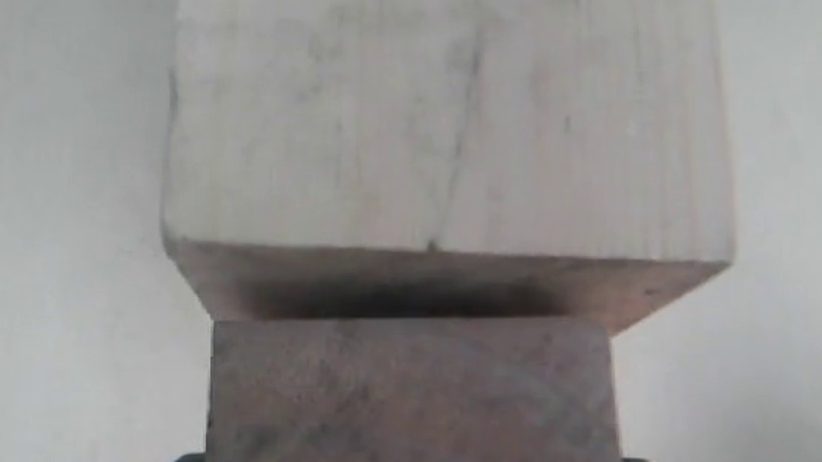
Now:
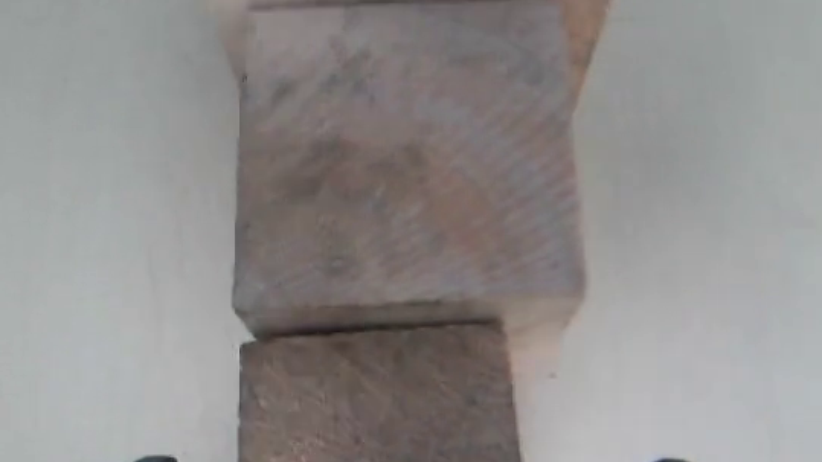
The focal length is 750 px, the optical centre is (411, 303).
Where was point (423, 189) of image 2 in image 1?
out of view
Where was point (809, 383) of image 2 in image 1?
out of view
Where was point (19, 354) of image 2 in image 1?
out of view
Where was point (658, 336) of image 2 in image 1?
out of view
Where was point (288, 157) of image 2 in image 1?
out of view
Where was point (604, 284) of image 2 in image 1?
out of view
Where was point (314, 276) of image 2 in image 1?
out of view
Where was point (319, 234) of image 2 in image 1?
out of view
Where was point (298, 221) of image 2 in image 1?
out of view
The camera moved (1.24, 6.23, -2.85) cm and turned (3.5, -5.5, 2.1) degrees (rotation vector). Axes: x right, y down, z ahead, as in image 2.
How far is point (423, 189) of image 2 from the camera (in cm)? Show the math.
Same point in image 1: out of view, so can't triangulate
Depth by eye ≈ 12.3 cm
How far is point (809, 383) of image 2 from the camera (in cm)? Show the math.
Same point in image 1: out of view, so can't triangulate
Depth by eye ≈ 17.6 cm
